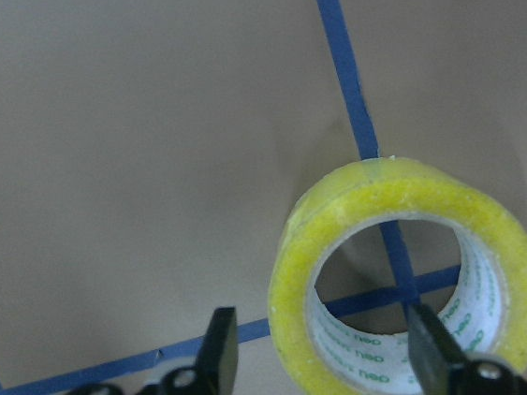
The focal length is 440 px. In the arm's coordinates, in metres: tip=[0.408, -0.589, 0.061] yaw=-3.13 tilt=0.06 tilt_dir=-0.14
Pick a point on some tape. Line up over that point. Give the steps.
Tape: pixel (401, 199)
Spot straight below the gripper: (320, 302)
Error right in the image ≈ 0.033 m
Error up in the image ≈ 0.044 m
Image right, in the arm's axes = (cos(yaw), sin(yaw)) = (cos(-3.13), sin(-3.13)) = (-1.000, -0.012)
Image up, in the arm's axes = (-sin(yaw), cos(yaw)) = (0.012, -1.000)
Move = error right × image right + error up × image up = 0.033 × (-1.000, -0.012) + 0.044 × (0.012, -1.000) = (-0.032, -0.044) m
New position = tip + move = (0.408, -0.589) + (-0.032, -0.044) = (0.376, -0.633) m
Length of the move = √((-0.032)² + (-0.044)²) = 0.054 m
Lined up to begin with (within 0.02 m)? 0.054 ≥ 0.02, so no
